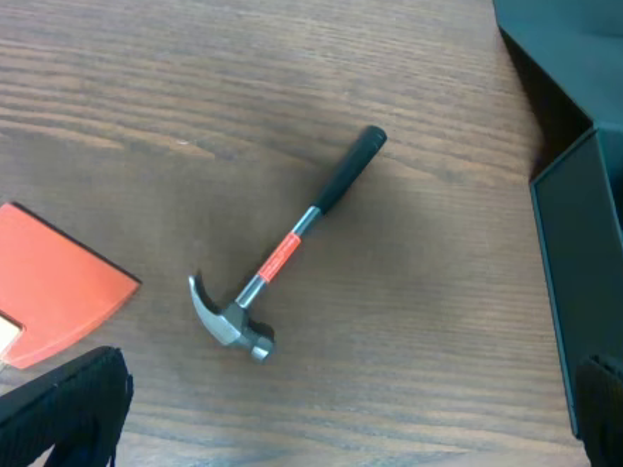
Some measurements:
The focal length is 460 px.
**Report the distance the hammer handle located at column 373, row 137 lies ahead of the fingertips along the gripper's heading.
1. 6.8 cm
2. 25.9 cm
3. 13.3 cm**
2

**Is the hammer handle located at column 373, row 137 left or right of the gripper, and by how much? (Unit: cm)**
1.5 cm to the right

**Fingertips to the orange scraper, what's the distance?
1. 15.2 cm
2. 24.5 cm**
2

